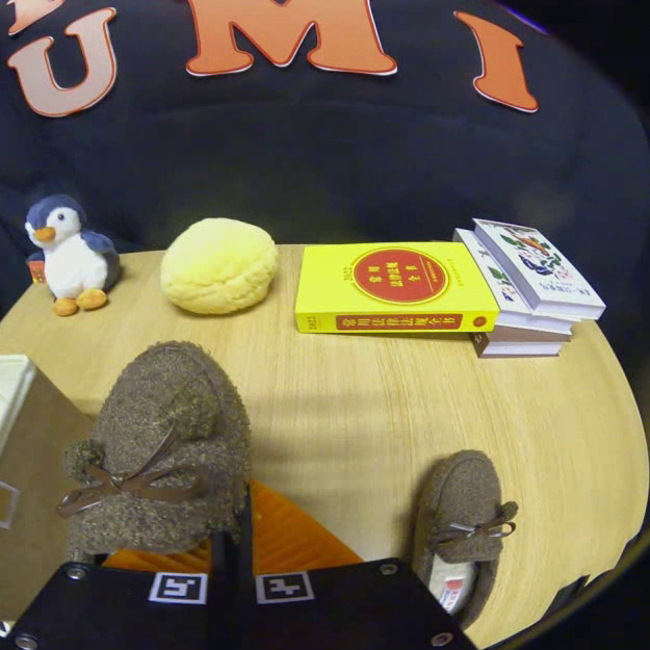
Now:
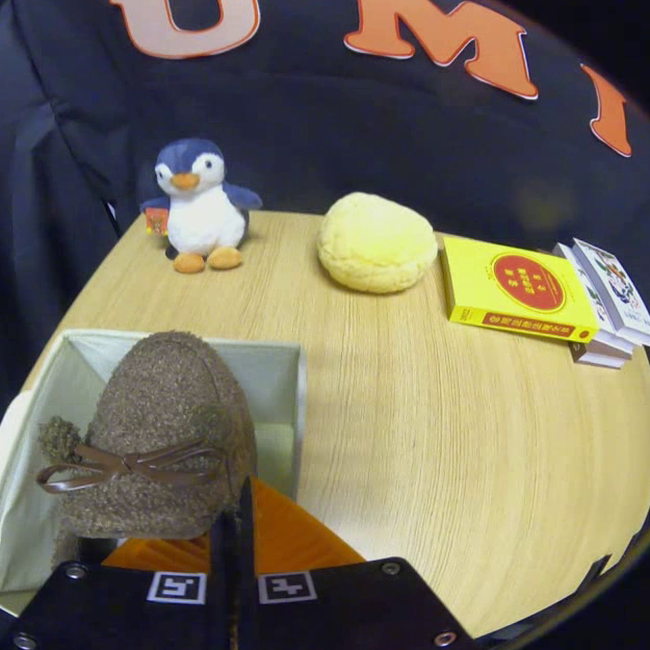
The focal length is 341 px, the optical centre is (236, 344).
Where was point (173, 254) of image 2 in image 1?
[55, 300]
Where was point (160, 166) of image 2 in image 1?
[27, 223]
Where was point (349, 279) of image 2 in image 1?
[183, 303]
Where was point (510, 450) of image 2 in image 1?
[369, 470]
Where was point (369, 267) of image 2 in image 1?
[193, 289]
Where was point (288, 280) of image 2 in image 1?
[143, 312]
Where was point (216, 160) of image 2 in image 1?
[69, 212]
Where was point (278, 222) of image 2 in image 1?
[147, 259]
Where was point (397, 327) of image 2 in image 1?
[237, 346]
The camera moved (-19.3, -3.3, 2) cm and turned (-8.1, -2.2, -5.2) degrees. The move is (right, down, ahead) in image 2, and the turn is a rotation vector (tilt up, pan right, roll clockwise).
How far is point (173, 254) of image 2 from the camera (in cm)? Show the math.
Same point in image 1: (55, 300)
Lens distortion: too large to triangulate
Depth ≈ 52.8 cm
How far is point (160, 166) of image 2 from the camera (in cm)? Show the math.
Same point in image 1: (27, 223)
Lens distortion: too large to triangulate
Depth ≈ 39.5 cm
